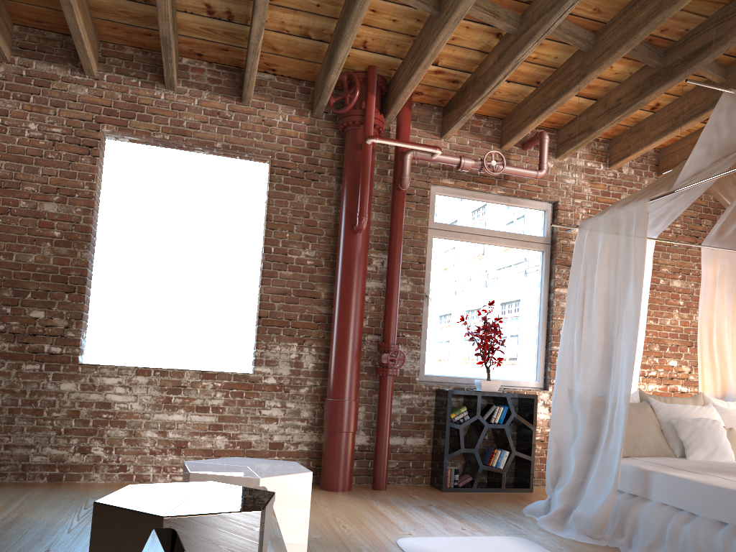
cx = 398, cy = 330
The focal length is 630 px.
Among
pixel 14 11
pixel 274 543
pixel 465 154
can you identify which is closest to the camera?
pixel 274 543

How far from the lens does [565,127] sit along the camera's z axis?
5940 mm

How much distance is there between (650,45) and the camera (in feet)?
15.1

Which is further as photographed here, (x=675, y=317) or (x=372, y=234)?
(x=675, y=317)

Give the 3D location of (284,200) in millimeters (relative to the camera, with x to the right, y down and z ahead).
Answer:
(-960, -1083, 5282)

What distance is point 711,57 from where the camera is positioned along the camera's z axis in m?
4.26

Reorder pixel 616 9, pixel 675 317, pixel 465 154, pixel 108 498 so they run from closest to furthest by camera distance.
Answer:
pixel 108 498, pixel 616 9, pixel 465 154, pixel 675 317

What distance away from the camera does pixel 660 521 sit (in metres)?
3.49

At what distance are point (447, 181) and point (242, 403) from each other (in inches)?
104

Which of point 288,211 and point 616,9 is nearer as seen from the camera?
point 616,9

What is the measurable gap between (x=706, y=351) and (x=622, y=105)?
6.82 feet

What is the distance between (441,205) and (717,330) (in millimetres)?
2537

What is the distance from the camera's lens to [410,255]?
5.59 metres

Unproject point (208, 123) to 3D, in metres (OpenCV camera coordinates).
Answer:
(-1.56, -1.67, 5.13)

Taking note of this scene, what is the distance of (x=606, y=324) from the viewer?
416 centimetres

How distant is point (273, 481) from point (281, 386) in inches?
101

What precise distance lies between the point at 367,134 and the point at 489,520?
3.06m

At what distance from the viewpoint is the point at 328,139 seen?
17.8 feet

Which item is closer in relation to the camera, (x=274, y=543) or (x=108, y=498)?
(x=108, y=498)

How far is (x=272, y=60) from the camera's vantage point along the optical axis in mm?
5058

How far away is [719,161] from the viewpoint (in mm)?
4058

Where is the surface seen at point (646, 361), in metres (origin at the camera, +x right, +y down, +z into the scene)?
(2.44, 0.30, 6.25)

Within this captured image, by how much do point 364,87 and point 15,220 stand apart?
285 cm
